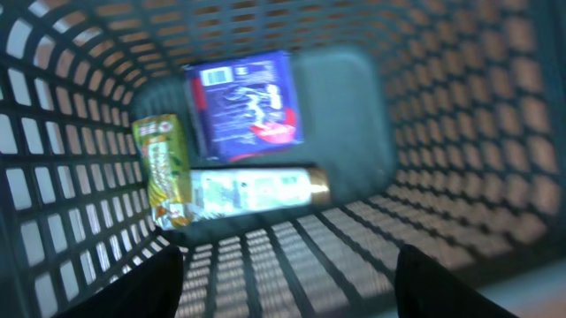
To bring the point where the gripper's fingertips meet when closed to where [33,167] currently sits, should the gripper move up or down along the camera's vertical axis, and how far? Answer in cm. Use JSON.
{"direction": "up", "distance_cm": 2.9}

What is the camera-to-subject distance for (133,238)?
0.31 m

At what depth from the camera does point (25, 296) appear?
0.545ft

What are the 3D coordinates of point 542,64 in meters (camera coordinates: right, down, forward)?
(0.209, -0.077, 0.230)

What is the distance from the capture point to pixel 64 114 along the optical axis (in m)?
0.24

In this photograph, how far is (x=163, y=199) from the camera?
1.114 ft

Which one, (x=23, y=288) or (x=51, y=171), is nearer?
(x=23, y=288)

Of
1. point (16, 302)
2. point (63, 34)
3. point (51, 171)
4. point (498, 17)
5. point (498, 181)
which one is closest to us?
point (16, 302)

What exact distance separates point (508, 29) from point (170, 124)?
355mm

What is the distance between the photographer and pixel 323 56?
42.3cm

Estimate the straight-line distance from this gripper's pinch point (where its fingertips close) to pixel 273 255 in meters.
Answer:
0.22

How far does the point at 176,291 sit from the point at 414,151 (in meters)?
0.38

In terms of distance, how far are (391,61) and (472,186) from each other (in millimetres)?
197

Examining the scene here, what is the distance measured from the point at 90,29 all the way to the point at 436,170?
397 millimetres

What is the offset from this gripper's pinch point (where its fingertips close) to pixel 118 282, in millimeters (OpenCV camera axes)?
(-39, -4, -26)

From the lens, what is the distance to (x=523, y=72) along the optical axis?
24.4 cm

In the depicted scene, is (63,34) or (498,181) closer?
(63,34)

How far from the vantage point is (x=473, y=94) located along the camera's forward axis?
293 millimetres

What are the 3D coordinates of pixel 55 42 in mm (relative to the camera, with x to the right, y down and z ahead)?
(-183, -94, 228)

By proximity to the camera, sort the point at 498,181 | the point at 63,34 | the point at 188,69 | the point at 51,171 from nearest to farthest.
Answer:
the point at 51,171 → the point at 63,34 → the point at 498,181 → the point at 188,69

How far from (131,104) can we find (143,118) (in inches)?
0.91

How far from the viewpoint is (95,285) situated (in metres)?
0.23

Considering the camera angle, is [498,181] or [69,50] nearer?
[69,50]

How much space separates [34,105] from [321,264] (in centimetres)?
26.6

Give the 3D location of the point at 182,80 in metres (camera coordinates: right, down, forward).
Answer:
(-0.137, -0.108, 0.389)

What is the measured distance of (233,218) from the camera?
0.39m

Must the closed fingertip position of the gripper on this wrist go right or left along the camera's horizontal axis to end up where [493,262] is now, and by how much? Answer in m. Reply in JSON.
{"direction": "right", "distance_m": 0.159}
